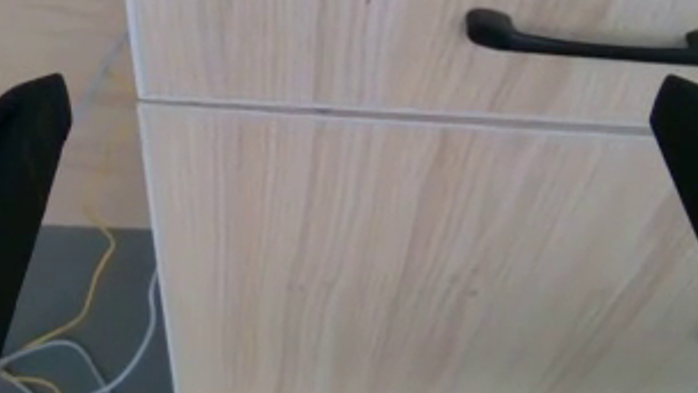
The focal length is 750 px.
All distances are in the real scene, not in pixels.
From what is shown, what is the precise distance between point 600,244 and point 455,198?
0.108 meters

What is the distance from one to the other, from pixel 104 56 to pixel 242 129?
27.18 inches

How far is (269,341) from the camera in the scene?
57.4cm

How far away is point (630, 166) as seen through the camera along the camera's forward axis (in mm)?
417

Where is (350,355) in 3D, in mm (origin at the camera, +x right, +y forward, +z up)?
(1, 594, -121)

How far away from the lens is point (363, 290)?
1.691ft

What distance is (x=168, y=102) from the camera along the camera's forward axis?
36.3cm

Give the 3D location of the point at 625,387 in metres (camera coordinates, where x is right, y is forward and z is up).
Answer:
(0.229, 0.657, -0.157)

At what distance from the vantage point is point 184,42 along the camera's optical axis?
13.03 inches

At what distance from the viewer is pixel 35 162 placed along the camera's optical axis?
0.364ft

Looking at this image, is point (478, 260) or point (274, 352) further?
point (274, 352)

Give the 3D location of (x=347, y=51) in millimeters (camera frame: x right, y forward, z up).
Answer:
(0, 340, 65)

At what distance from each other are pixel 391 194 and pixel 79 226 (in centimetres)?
99.4

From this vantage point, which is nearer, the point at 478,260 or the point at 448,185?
the point at 448,185

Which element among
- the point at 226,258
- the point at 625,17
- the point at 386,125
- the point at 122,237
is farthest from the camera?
the point at 122,237

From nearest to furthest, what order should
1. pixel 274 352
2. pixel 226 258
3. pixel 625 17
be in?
1. pixel 625 17
2. pixel 226 258
3. pixel 274 352

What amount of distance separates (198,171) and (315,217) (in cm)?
7.7

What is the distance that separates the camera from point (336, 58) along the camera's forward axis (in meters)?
0.343

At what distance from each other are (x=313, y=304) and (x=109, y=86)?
634 millimetres

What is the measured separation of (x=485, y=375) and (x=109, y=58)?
0.654 m

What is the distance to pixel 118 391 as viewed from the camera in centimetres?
114.3

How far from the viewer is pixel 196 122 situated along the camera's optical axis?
374mm

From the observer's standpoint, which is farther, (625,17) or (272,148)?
(272,148)
